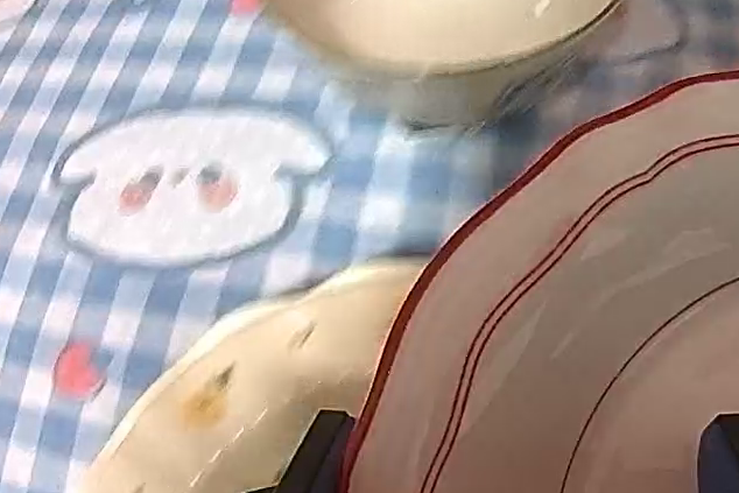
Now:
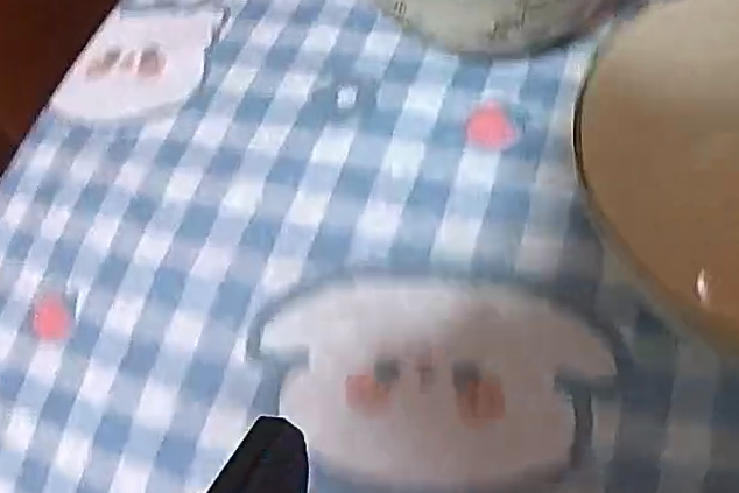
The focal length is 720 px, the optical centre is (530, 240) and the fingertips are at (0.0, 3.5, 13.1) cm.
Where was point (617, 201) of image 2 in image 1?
[292, 0]
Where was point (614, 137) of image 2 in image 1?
out of view
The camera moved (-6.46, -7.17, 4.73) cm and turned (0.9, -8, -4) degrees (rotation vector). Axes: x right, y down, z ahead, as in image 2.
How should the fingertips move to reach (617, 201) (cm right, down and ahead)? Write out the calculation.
Same point in image 1: (292, 0)
Lens distortion: too large to triangulate
Depth ~ 18.6 cm
Right of the camera = (x - centre x) * depth / focal length = (617 - 530) * 18.6 / 720 = 2.2 cm
Down from the camera = (y - centre y) * depth / focal length = (201 - 240) * 18.6 / 720 = -1.0 cm
From the fingertips = (right, down, depth) - fingertips = (2.2, -1.0, 18.6) - (0.0, 3.5, 13.1) = (2.2, -4.5, 5.5) cm
Between the fingers? no
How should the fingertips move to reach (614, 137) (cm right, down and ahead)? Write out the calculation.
Same point in image 1: out of view, so can't triangulate
Depth ~ 19.4 cm
Right of the camera = (x - centre x) * depth / focal length = (614 - 530) * 19.4 / 720 = 2.3 cm
Down from the camera = (y - centre y) * depth / focal length = (137 - 240) * 19.4 / 720 = -2.8 cm
From the fingertips = (right, down, depth) - fingertips = (2.3, -2.8, 19.4) - (0.0, 3.5, 13.1) = (2.3, -6.3, 6.3) cm
Between the fingers? no
